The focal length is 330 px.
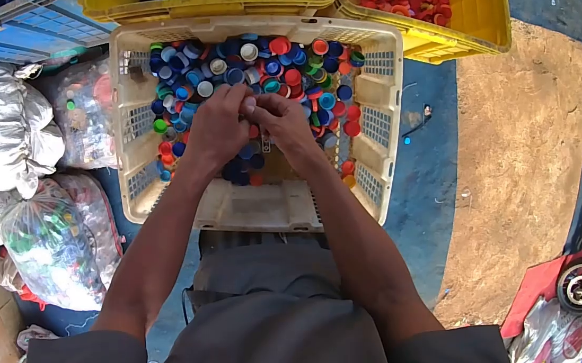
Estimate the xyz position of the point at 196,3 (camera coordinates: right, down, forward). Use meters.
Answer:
(-0.128, -0.263, 0.411)

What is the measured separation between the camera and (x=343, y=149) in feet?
2.343

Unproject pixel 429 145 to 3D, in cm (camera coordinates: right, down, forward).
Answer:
(64.8, -15.3, 140.1)

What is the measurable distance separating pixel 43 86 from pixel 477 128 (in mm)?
1913

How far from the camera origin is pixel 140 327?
317mm

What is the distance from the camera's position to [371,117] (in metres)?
0.612

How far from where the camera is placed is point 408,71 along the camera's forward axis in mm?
1329

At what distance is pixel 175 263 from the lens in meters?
0.388

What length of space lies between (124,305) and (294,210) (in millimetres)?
353

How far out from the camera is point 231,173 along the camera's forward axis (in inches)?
26.79

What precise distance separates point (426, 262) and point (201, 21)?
149.5 cm

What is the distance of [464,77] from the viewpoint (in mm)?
1358

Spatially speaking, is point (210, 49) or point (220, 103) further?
point (210, 49)

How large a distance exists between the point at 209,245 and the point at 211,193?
10.8 centimetres

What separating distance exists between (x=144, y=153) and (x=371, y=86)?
443 mm

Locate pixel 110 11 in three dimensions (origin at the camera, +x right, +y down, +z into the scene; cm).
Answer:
(-26.3, -26.2, 38.9)

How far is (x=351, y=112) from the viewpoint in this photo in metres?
0.667

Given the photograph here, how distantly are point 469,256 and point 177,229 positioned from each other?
1.674 meters

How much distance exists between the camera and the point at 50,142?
0.859m
